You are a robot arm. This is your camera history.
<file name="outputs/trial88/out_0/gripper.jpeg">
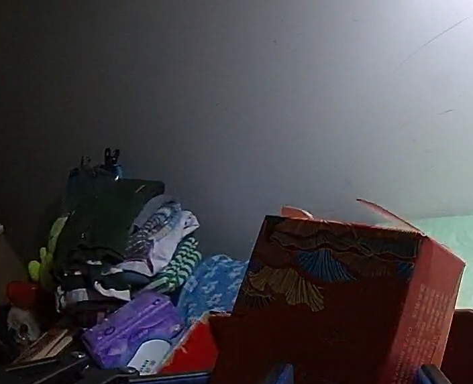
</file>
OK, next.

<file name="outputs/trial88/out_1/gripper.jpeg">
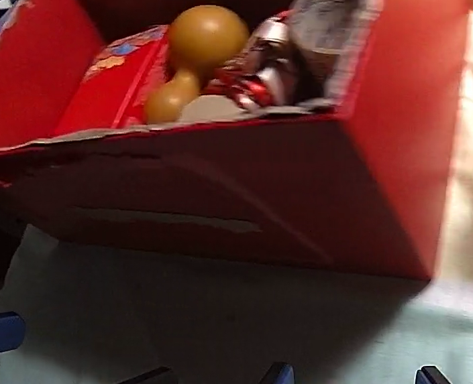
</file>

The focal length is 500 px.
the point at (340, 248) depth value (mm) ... 211
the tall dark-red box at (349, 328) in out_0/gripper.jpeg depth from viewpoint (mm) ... 133
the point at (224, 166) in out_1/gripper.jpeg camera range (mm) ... 169
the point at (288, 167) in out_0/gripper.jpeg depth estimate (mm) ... 869
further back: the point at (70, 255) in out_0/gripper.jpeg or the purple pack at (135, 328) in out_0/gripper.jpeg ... point at (70, 255) in out_0/gripper.jpeg
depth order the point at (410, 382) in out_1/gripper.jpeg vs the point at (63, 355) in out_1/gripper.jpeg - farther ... point at (63, 355) in out_1/gripper.jpeg
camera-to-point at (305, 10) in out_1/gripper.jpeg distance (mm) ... 276
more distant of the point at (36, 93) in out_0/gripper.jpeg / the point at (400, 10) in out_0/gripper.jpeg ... point at (36, 93) in out_0/gripper.jpeg
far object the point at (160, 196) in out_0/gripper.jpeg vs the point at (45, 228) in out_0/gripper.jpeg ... point at (45, 228) in out_0/gripper.jpeg
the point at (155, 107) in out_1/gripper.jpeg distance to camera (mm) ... 330
